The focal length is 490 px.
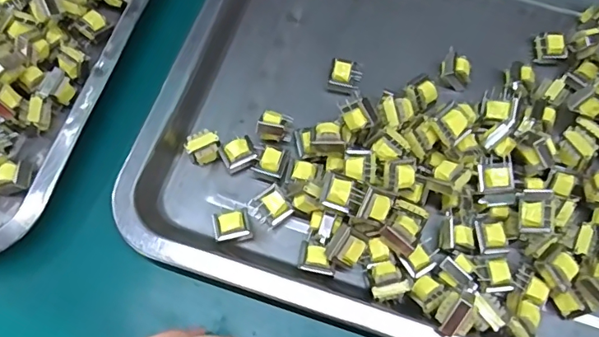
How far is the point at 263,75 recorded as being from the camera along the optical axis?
1.045 feet

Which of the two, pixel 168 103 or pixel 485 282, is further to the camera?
pixel 168 103

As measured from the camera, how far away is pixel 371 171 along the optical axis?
26.3 centimetres

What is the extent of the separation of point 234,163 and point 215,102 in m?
0.05

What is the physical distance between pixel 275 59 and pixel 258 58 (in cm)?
1.1

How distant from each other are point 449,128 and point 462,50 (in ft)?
0.34

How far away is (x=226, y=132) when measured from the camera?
1.015 ft

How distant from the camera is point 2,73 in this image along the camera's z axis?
0.944 ft

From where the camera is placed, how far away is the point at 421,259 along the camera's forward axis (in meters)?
0.26

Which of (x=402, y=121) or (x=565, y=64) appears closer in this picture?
(x=402, y=121)

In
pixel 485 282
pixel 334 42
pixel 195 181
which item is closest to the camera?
pixel 485 282

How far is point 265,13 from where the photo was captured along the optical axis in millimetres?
336

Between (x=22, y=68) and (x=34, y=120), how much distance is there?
0.03m

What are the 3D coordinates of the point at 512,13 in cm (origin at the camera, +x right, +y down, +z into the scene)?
(15.0, -10.9, 34.6)

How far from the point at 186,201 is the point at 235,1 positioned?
141mm

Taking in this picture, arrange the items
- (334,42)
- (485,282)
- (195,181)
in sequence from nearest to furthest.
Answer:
1. (485,282)
2. (195,181)
3. (334,42)

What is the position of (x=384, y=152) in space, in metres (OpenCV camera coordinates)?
(0.047, -0.009, 0.270)

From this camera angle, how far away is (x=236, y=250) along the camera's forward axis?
0.915ft

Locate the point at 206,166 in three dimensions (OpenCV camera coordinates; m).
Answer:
(-0.056, -0.001, 0.299)

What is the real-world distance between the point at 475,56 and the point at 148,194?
9.13 inches

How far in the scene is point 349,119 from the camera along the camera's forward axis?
279 mm

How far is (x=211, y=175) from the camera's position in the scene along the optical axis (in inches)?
11.73

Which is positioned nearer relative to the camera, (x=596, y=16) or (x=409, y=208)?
(x=409, y=208)
